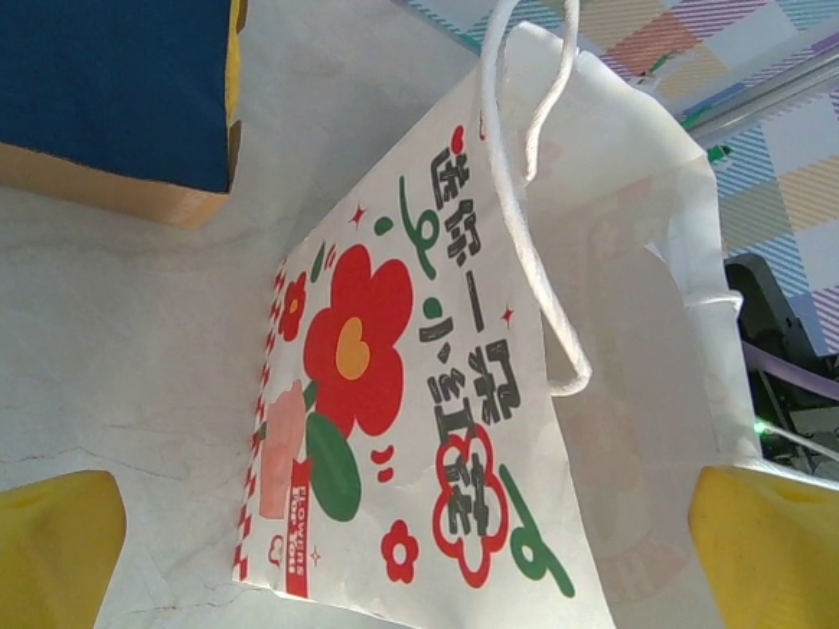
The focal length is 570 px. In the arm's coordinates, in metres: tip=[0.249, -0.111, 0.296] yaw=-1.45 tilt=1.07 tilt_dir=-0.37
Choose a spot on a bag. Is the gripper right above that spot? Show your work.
Bag: pixel (418, 495)
Going straight down, the gripper lands at: (44, 531)
Offset right in the image ≈ 0.084 m
Offset up in the image ≈ 0.010 m
Image right, in the arm's axes = (cos(yaw), sin(yaw)) = (cos(-1.45), sin(-1.45)) = (0.121, -0.993)
Image up, in the arm's axes = (-sin(yaw), cos(yaw)) = (0.993, 0.121)
Move = offset right × image right + offset up × image up = 0.084 × (0.121, -0.993) + 0.010 × (0.993, 0.121) = (0.020, -0.082) m
Target = tip + move = (0.249, -0.111) + (0.020, -0.082) = (0.269, -0.193) m
Distance to move = √(0.020² + (-0.082)²) = 0.084 m
Lined up (within 0.02 m)? 0.084 ≥ 0.02, so no
